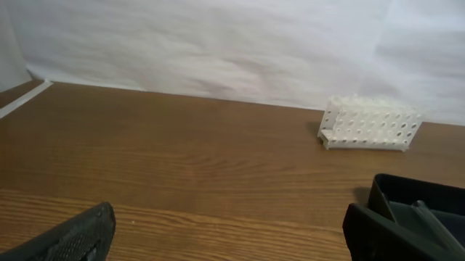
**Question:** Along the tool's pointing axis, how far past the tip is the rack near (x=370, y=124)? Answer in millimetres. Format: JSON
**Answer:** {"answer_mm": 338}

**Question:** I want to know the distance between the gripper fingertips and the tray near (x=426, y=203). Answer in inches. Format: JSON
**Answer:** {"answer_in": 15}

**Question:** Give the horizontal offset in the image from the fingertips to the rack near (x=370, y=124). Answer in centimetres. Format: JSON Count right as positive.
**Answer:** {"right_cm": 26}

